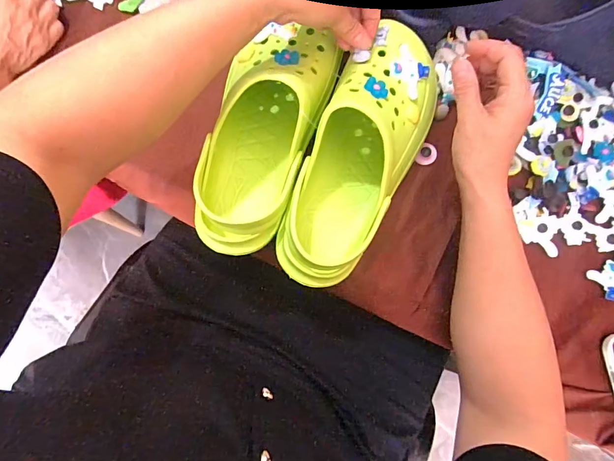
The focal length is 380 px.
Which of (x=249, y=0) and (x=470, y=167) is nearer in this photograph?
(x=249, y=0)

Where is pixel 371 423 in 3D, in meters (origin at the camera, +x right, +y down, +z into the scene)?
(0.074, 0.221, 0.435)

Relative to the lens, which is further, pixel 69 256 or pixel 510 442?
pixel 69 256

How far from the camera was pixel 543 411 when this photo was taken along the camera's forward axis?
339 mm

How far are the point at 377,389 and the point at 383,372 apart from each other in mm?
21

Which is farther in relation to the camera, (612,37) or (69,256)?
(69,256)

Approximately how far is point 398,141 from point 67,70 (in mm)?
278

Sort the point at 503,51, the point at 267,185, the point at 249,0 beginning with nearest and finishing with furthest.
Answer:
1. the point at 249,0
2. the point at 503,51
3. the point at 267,185

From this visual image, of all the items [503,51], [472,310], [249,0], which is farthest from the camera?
[472,310]

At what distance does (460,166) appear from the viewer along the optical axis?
0.360m

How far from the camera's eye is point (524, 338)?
349 mm

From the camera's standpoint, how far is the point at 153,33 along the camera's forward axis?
272 millimetres

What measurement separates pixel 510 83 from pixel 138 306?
1.443 ft

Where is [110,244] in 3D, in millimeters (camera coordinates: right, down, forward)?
(-534, 38, 1031)

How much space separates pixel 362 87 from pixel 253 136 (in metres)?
0.131

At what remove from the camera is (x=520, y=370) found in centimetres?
34.5

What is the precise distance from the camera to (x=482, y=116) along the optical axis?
0.337m

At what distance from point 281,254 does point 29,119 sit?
221 millimetres

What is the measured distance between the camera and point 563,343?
0.413 metres

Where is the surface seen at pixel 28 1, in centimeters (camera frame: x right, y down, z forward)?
(-30.0, -24.7, 40.9)

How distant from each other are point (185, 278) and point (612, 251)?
48.8 cm

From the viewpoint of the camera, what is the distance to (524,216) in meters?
0.424

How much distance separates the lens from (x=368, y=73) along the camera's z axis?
38.2 centimetres
